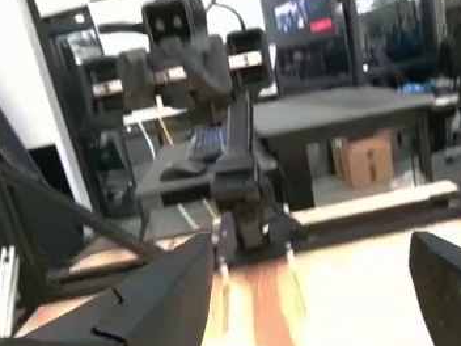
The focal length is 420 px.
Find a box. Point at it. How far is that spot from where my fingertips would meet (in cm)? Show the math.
Where the fingertips would meet: at (316, 247), depth ≈ 10.9 cm
Box: at (363, 157), depth ≈ 329.9 cm
Ahead = object depth - fingertip depth = 329.9 - 10.9 = 319.0 cm
Right of the fingertips ≈ 67.2 cm
Down from the fingertips ≈ -15.4 cm
Straight-line distance = √(ahead² + right² + down²) = √(319.0² + 67.2² + (-15.4)²) = 326.4 cm
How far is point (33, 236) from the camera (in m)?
0.660
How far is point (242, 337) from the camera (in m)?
0.498
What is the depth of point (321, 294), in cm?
55.5
